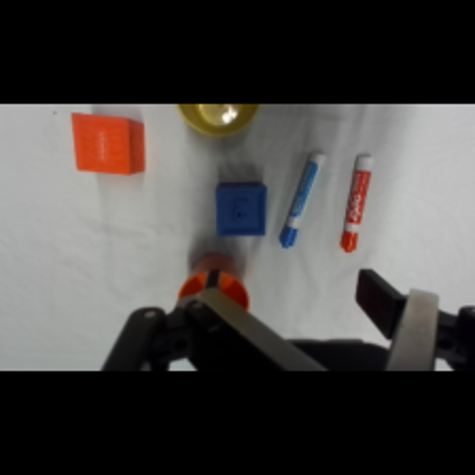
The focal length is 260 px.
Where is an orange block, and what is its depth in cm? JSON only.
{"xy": [102, 145], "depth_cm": 26.8}
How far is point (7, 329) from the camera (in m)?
0.385
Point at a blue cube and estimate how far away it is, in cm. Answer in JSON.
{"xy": [240, 206], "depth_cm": 29.5}
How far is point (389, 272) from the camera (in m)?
0.382
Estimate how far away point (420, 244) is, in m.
0.371
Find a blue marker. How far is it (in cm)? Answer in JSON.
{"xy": [314, 162], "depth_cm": 31.8}
